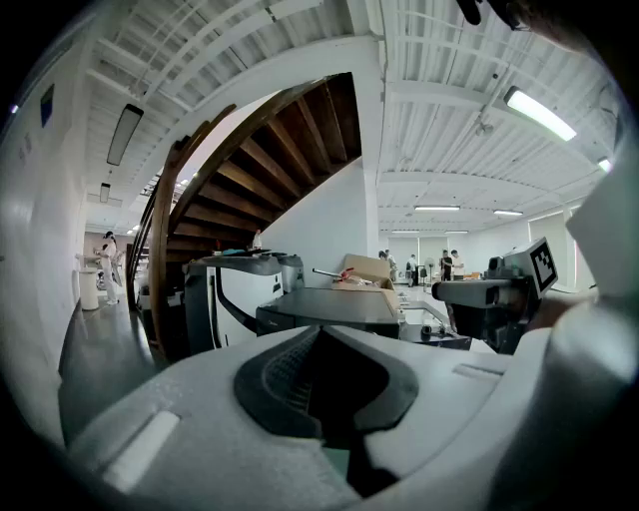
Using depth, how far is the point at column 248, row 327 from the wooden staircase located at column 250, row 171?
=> 1.47 m.
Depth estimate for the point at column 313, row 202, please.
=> 2.14 m.
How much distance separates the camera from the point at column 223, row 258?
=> 0.90 m.
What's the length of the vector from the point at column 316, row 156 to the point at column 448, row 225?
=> 5.45 m.
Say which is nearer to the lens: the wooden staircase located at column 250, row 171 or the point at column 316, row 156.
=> The wooden staircase located at column 250, row 171.
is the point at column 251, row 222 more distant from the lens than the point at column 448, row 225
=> No.
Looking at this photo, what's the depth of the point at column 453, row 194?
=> 2.81 m.
